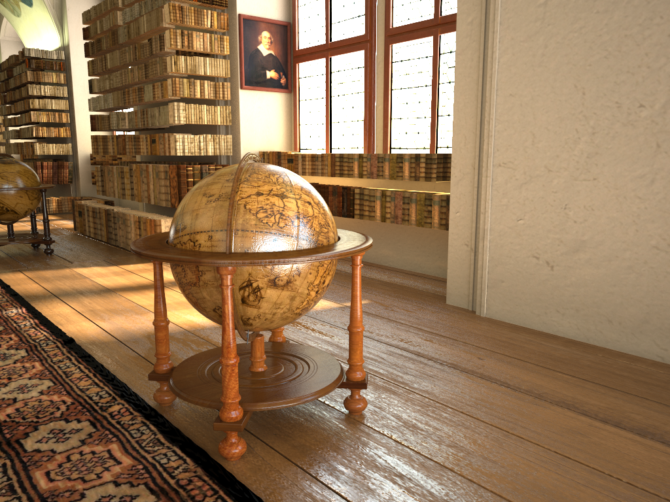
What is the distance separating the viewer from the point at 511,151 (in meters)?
4.79

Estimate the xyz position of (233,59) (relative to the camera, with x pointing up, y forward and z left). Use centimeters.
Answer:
(286, 815, 142)

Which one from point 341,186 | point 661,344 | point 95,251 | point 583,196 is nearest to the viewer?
point 661,344

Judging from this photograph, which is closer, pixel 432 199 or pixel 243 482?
pixel 243 482

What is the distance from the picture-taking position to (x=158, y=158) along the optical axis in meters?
10.4

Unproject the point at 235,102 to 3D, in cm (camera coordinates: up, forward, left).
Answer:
(228, 826, 142)

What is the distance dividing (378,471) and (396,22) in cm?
573

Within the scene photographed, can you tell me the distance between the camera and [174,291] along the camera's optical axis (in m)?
6.15

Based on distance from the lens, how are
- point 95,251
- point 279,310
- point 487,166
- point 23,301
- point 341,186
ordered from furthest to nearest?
point 95,251
point 341,186
point 23,301
point 487,166
point 279,310

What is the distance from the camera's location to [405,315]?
5233 mm

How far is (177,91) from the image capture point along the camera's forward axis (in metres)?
7.59

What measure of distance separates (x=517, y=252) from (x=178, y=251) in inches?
123

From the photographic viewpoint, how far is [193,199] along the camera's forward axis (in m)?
2.86

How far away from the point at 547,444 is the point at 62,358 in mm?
3190

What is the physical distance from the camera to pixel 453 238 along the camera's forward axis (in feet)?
18.0

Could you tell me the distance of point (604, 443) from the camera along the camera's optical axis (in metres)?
2.92

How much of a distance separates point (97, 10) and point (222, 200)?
835 cm

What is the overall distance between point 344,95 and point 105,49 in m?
4.29

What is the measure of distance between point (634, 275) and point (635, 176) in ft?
2.30

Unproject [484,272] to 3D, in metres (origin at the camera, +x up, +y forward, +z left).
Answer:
(-0.09, 5.13, -1.32)

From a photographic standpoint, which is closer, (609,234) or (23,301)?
(609,234)

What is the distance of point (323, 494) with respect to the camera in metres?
2.48
